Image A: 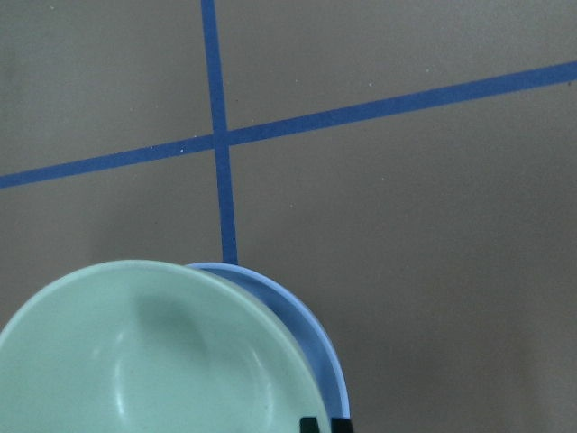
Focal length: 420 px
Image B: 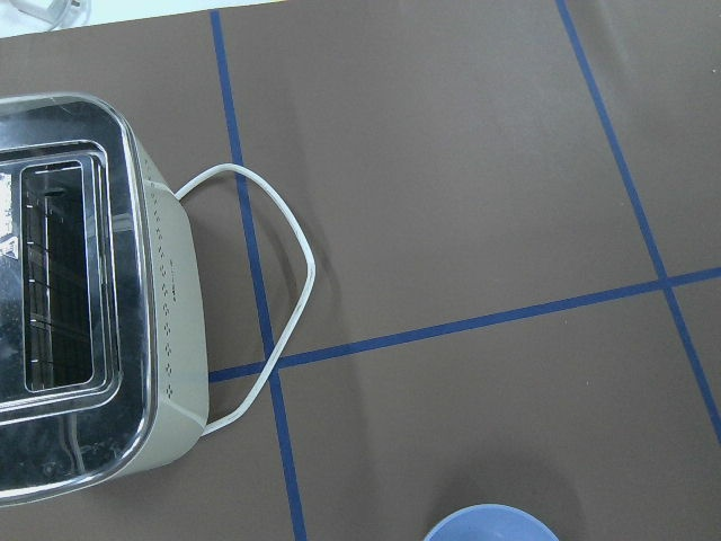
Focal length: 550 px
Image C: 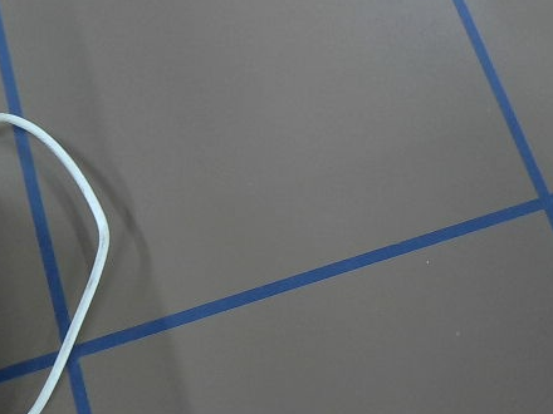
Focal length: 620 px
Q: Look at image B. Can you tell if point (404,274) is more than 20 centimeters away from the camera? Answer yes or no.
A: Yes
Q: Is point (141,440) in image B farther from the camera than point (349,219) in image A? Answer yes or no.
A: Yes
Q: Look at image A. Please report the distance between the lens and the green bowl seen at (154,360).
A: About 20.1 centimeters
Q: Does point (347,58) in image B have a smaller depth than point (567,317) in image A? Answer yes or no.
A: No
